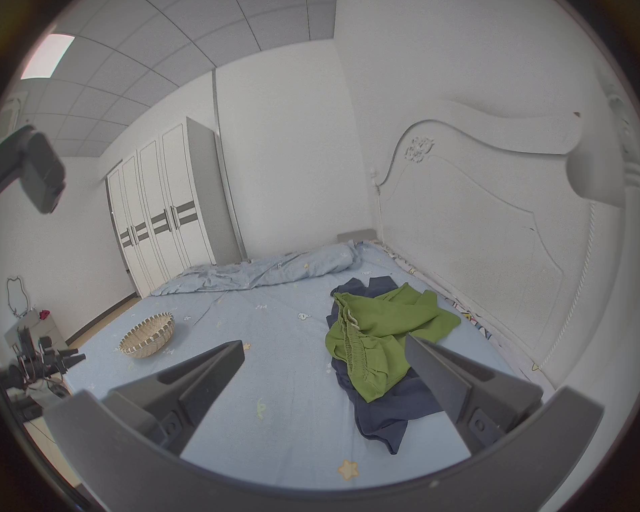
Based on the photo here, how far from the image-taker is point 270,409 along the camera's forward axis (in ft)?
0.97

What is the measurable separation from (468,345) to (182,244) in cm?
212.0

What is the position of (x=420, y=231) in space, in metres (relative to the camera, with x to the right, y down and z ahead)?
(0.456, -0.111, 0.716)

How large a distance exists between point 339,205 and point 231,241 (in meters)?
1.29

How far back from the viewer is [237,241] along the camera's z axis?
196.8cm

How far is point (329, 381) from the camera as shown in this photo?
1.149 ft

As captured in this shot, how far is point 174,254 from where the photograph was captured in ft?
4.92

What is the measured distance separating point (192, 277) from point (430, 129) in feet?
5.16

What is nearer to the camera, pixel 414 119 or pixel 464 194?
pixel 464 194

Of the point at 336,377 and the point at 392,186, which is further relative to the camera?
the point at 392,186

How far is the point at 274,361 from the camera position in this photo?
0.43 m

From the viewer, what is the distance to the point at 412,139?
0.58 meters

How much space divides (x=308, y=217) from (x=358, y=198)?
58.3 cm

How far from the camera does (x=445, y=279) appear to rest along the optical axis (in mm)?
580

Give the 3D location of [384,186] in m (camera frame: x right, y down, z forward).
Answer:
(0.421, -0.450, 1.042)

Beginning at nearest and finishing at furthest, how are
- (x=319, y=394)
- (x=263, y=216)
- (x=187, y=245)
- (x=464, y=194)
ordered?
1. (x=319, y=394)
2. (x=464, y=194)
3. (x=187, y=245)
4. (x=263, y=216)

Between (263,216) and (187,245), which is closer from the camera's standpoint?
(187,245)

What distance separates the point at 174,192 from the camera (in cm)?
131.4

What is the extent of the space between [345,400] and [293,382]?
132mm

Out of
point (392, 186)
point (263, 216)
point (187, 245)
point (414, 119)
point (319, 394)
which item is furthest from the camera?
point (263, 216)

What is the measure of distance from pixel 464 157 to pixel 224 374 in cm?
63.7

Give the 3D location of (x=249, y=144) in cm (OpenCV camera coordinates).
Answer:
(-78.3, -123.7, 165.5)

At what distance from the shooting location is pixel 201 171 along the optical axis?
1396mm
